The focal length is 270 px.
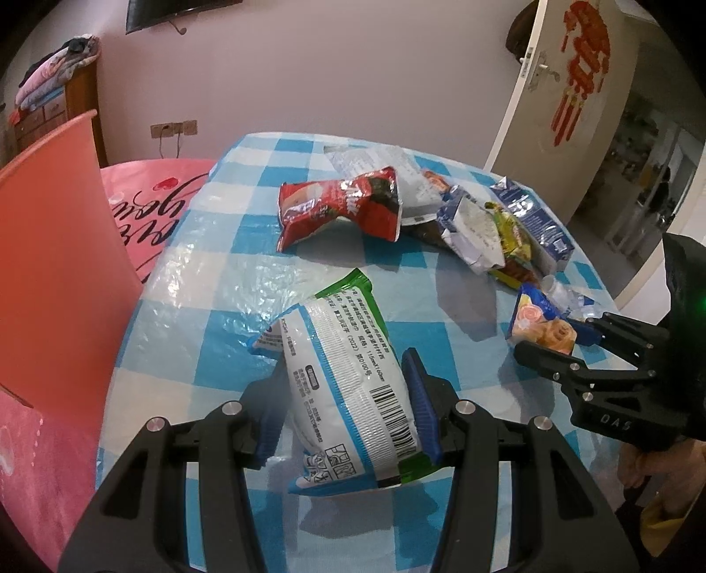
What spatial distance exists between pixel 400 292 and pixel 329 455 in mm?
141

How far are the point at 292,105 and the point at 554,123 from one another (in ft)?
4.220

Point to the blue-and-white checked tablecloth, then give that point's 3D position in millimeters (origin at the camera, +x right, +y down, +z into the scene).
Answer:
[212, 282], at (-101, -4, 182)

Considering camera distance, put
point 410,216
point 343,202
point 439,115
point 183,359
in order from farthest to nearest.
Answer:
1. point 439,115
2. point 410,216
3. point 343,202
4. point 183,359

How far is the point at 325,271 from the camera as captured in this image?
0.685ft

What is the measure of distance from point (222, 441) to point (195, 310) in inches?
5.00

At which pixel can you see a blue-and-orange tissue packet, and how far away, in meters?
(540, 324), 0.156 meters

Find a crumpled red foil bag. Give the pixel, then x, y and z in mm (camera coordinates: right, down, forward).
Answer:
(339, 206), at (-7, -64, 208)

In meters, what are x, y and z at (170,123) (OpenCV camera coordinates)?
(-1.026, -0.942, 1.085)

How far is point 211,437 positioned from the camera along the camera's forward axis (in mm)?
62

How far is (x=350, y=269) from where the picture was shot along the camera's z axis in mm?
215

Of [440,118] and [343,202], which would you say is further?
[440,118]

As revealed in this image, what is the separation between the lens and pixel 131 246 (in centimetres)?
32.1

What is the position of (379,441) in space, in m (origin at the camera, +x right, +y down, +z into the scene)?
(0.011, 0.057, 0.089)

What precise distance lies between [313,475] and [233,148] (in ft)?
1.339

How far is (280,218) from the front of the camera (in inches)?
9.19

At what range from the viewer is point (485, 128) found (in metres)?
1.176

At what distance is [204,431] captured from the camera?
0.214 ft

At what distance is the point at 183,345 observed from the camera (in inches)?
5.75

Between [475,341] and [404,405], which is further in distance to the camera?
[475,341]
